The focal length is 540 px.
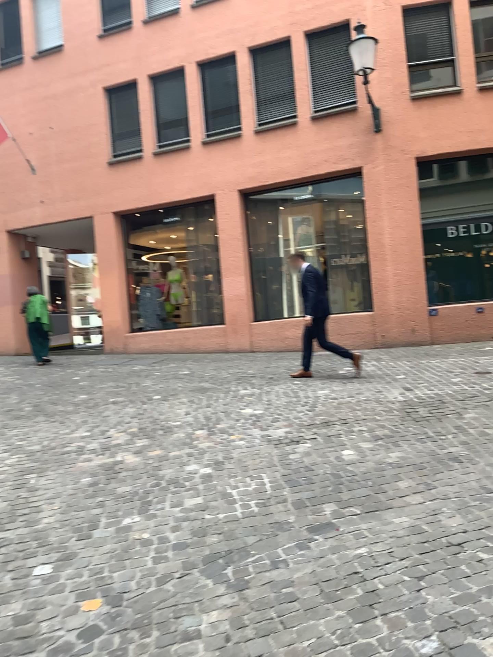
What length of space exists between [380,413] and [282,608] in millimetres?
2957

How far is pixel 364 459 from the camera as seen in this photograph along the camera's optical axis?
3.90 metres

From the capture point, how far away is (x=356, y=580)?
93.3 inches

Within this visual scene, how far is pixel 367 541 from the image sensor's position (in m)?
2.72

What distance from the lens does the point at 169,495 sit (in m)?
3.58

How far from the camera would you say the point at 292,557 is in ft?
8.80

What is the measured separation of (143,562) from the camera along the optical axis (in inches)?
110

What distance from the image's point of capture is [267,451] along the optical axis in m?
4.28

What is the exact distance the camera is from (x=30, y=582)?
2.68m

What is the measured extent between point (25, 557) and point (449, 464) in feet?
8.73

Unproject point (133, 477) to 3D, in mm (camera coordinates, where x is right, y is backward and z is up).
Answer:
(-808, -3936, -1128)

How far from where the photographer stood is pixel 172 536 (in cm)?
304

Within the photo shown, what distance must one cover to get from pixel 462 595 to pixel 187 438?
297 cm

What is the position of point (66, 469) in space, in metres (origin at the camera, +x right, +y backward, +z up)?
(-1.38, -4.20, -1.14)

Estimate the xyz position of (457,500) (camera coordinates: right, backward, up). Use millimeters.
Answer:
(1190, -3062, -1008)
